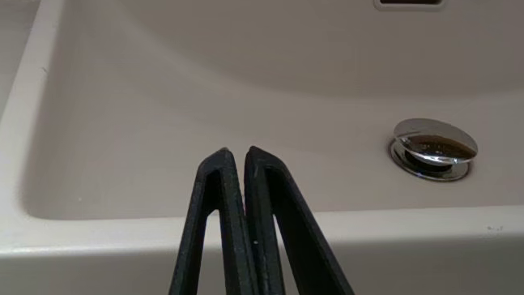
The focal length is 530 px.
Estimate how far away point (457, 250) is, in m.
0.185
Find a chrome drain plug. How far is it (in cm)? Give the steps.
Location: (435, 149)
Edge pixels: (393, 138), (471, 161)
Size in the image = sqrt((471 - 393)^2 + (161 - 138)^2) = 81 px
True size ≈ 5.9 cm
Distance = focal length * true size / size in the image = 530 * 5.9 / 81 = 38.6 cm
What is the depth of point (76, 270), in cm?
16.7
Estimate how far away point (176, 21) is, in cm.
44.1
